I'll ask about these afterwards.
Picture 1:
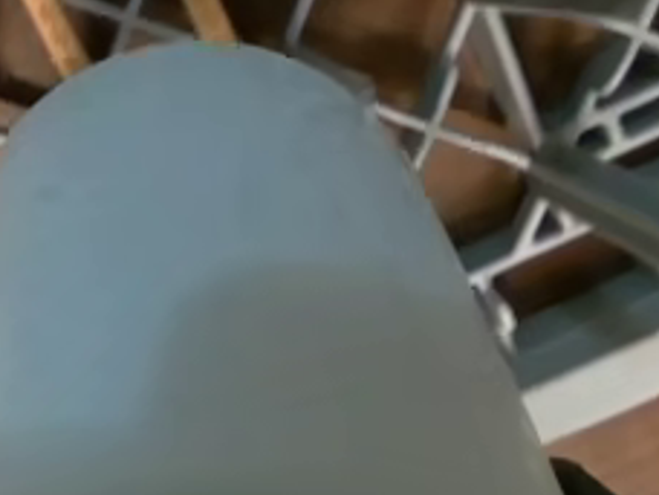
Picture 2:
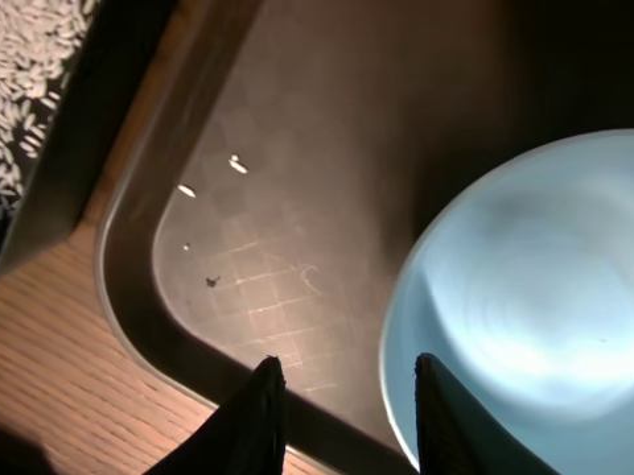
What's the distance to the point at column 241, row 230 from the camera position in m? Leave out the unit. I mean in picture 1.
0.081

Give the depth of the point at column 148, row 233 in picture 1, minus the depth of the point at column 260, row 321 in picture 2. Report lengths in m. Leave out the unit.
-0.091

